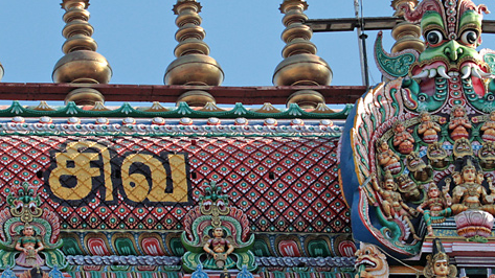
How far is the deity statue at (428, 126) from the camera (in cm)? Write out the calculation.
Edge pixels: (427, 112), (427, 144)
Physical size ≈ 32.0 cm
Size in pixels = 144 - 112 = 32 px
Focal length ≈ 2520 px
Depth = focal length * physical size / size in pixels = 2520 * 32.0 / 32 = 2520.0 cm
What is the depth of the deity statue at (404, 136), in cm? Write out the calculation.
Edge pixels: (402, 123), (402, 154)
Physical size ≈ 30.4 cm
Size in pixels = 154 - 123 = 31 px
Depth = focal length * physical size / size in pixels = 2520 * 30.4 / 31 = 2471.2 cm
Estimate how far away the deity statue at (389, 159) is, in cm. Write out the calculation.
Edge pixels: (378, 146), (400, 171)
Physical size ≈ 33.5 cm
Size in pixels = sqrt((400 - 378)^2 + (171 - 146)^2) = 33 px
Depth = focal length * physical size / size in pixels = 2520 * 33.5 / 33 = 2558.2 cm
